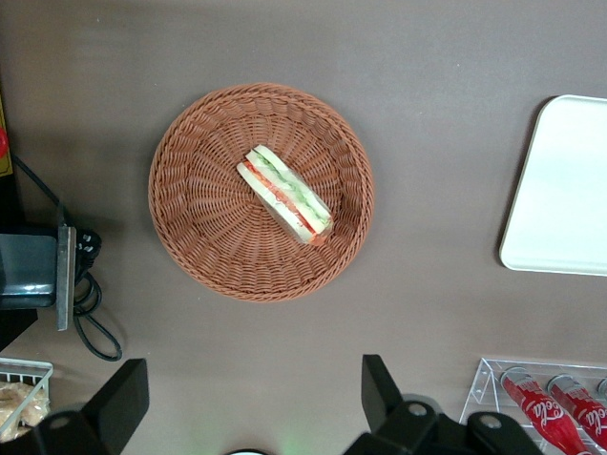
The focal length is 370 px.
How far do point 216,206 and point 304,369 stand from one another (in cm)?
32.5

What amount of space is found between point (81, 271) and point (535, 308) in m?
0.728

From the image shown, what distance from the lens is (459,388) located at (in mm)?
671

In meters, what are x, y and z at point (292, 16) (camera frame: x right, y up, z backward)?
(-0.014, 0.265, -0.466)

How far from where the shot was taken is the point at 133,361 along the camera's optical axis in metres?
0.148

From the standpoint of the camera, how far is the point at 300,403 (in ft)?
2.175

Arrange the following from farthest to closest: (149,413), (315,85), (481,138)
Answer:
1. (149,413)
2. (481,138)
3. (315,85)

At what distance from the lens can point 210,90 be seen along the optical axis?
1.602ft

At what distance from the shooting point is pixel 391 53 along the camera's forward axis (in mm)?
486

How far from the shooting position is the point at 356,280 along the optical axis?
1.933 feet

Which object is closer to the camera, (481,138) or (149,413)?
(481,138)

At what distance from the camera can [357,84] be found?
1.626ft

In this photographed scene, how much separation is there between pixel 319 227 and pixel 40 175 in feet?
1.306

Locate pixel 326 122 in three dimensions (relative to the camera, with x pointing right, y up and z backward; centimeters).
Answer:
(2.9, 13.0, -46.0)

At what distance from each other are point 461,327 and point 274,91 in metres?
0.490

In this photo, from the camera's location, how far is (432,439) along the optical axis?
96 mm

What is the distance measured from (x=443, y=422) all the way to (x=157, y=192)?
0.446 m

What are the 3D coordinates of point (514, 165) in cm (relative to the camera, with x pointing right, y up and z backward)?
(31.2, 9.1, -54.2)

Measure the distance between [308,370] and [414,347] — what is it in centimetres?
18.8

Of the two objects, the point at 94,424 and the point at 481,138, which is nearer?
the point at 94,424

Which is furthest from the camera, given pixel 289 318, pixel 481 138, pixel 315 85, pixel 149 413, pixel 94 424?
pixel 149 413

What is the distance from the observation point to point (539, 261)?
23.33 inches

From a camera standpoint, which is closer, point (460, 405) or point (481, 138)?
point (481, 138)
